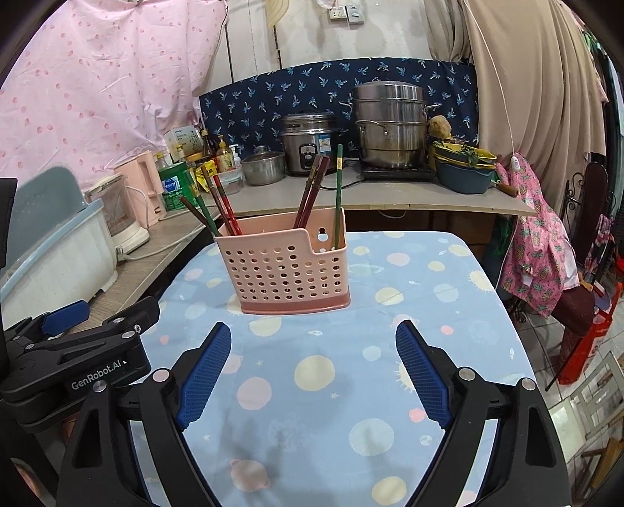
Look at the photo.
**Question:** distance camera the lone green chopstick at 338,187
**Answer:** Around 34.1 cm

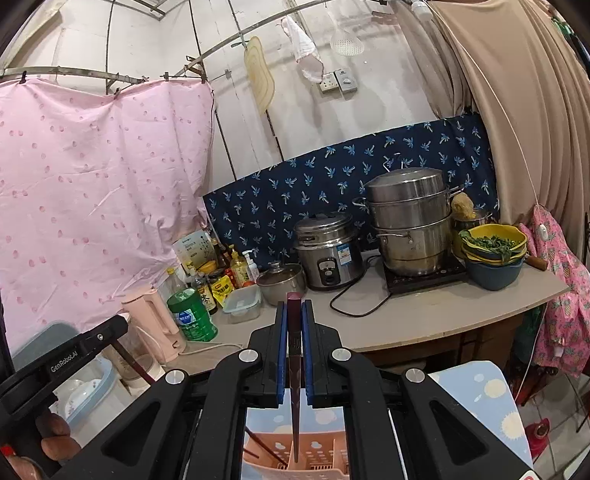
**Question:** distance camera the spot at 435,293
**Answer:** Around 64.0 cm

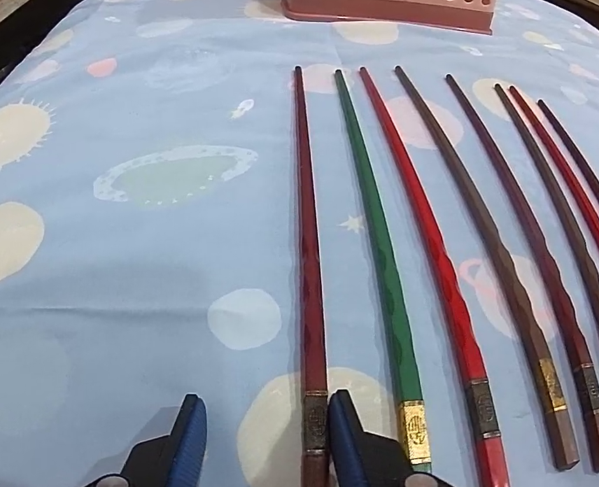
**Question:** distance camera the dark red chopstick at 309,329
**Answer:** Around 14.0 cm

